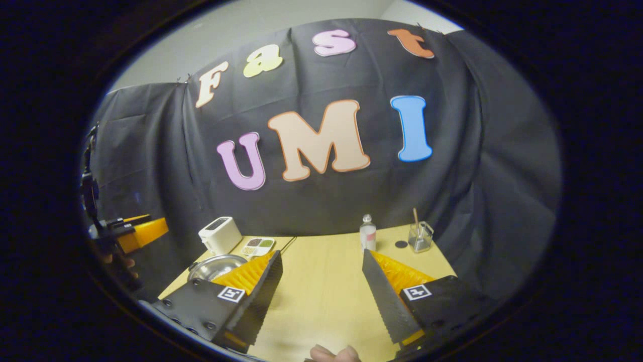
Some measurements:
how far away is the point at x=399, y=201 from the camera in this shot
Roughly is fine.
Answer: 65 cm
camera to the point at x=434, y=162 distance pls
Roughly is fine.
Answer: 56 cm
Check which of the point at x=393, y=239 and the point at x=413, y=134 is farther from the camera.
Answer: the point at x=393, y=239
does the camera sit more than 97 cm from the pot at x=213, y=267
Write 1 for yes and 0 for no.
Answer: 0
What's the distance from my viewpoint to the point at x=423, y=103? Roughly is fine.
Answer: 48 cm
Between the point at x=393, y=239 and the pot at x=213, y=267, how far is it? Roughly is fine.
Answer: 79 cm
